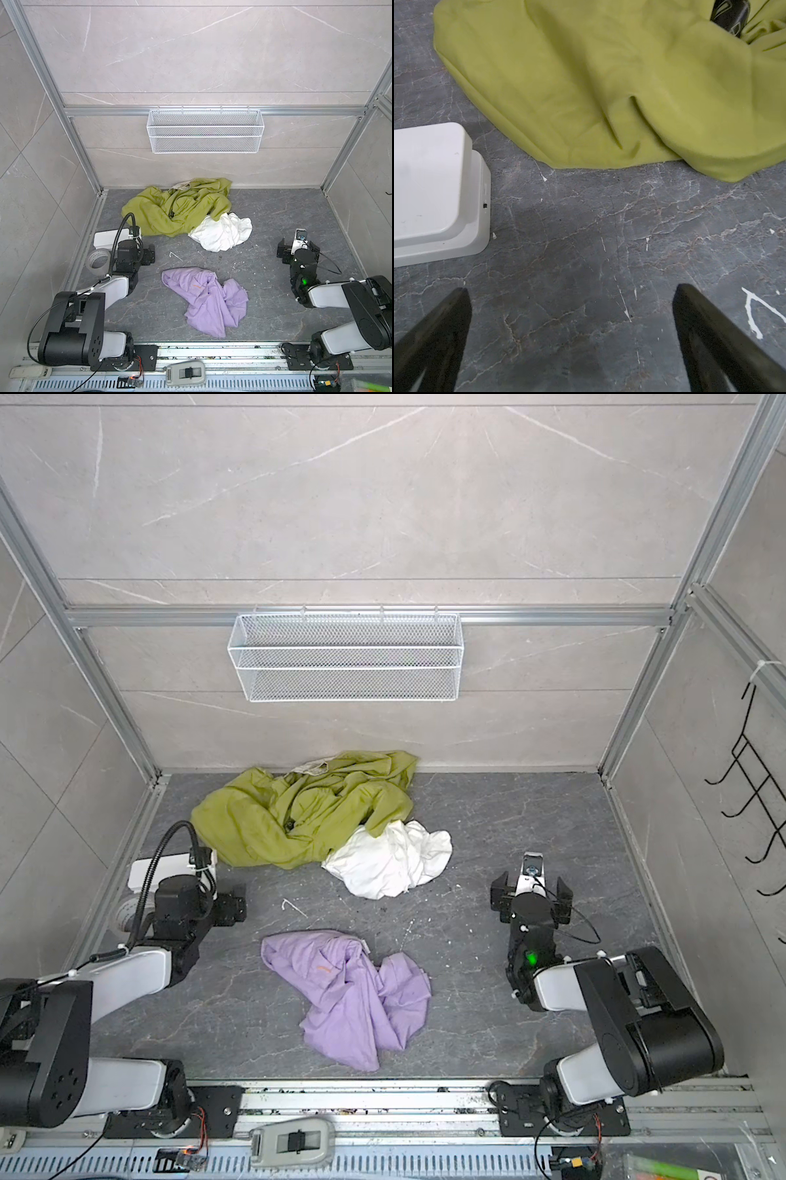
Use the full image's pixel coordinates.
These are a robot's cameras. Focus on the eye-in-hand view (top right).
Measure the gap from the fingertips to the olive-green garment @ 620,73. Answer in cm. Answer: 13 centimeters away.
